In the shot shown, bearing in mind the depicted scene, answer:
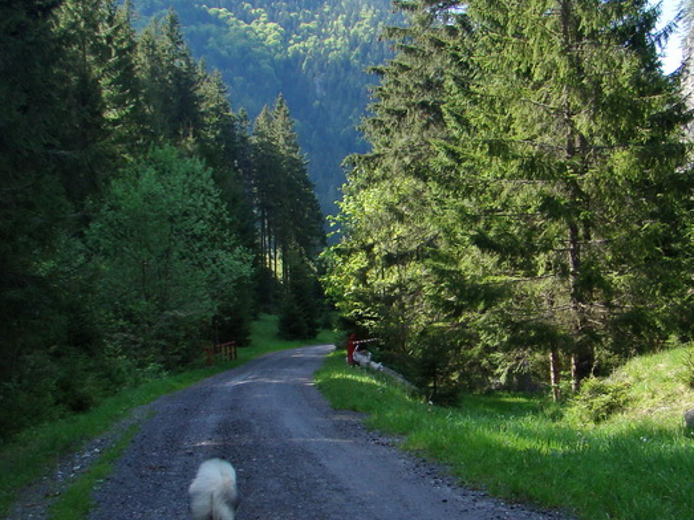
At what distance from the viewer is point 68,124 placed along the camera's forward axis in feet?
52.5

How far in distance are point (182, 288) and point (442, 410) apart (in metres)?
17.9

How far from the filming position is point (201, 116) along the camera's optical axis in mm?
49909

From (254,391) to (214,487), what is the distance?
1384cm

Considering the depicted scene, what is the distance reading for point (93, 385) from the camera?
749 inches

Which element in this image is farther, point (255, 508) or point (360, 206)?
point (360, 206)

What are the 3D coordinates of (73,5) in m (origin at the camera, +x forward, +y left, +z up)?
(33.31, 12.32, 11.50)

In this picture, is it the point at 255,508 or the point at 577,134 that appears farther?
the point at 577,134

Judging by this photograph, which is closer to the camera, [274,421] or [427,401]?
[274,421]

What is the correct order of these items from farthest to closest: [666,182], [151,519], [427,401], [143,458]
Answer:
1. [427,401]
2. [666,182]
3. [143,458]
4. [151,519]

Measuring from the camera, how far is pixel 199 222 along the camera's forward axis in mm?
32312

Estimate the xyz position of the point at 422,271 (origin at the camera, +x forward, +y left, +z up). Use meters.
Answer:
(22.04, -2.48, -0.38)

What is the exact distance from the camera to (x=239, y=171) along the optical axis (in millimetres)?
61758

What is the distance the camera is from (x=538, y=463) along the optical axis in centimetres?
819

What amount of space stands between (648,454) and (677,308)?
7.29 metres

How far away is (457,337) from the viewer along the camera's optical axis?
16.2 metres

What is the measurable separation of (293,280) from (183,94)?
1591 cm

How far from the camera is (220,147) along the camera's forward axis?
2046 inches

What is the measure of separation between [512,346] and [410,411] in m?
3.14

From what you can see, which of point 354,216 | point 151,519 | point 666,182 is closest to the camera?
point 151,519

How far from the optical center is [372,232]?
84.1 feet

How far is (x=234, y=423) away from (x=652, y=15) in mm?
12242

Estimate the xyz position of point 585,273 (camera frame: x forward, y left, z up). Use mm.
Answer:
(14121, -5096, -293)
